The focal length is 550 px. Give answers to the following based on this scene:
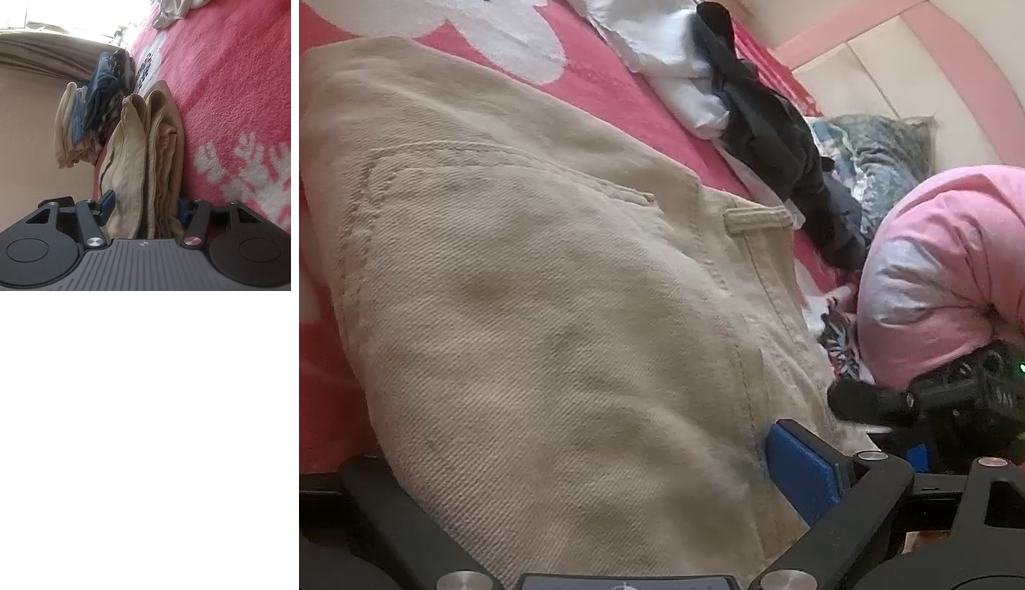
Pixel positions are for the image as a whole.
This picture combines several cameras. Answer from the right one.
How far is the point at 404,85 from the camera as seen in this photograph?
0.434ft

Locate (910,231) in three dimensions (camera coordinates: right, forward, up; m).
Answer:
(0.253, 0.513, 0.064)

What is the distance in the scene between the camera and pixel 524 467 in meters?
0.102

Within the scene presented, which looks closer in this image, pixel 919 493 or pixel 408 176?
pixel 919 493

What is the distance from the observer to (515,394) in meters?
0.108

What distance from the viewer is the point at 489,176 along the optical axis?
0.130 metres

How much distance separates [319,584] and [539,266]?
0.287 ft

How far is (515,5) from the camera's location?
0.310m

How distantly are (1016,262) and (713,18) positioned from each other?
1.292 feet

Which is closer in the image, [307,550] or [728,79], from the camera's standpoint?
[307,550]

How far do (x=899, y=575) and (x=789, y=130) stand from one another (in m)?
0.500

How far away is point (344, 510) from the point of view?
3.16 inches

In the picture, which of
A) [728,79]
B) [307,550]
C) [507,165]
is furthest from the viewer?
[728,79]

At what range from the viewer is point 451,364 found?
0.103m

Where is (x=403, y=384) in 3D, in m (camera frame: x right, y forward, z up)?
(-0.049, 0.095, -0.017)

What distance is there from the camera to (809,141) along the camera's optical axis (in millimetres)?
520

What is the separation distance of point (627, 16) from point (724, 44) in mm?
127
